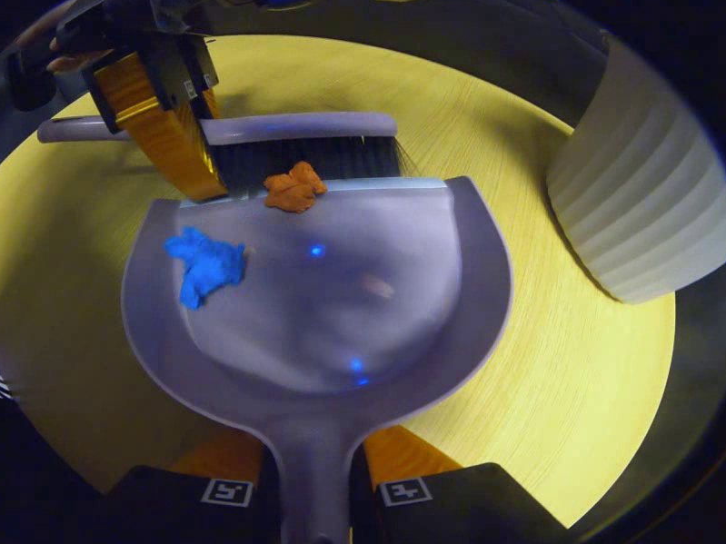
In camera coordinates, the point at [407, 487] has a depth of 62 mm.
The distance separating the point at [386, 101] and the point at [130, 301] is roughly 306 mm.
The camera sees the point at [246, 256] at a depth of 159 mm.
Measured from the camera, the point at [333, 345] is 145 mm away.
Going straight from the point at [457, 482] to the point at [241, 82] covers 433 mm.
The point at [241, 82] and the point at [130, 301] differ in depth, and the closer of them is the point at [130, 301].
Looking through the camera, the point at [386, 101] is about 259 mm away.
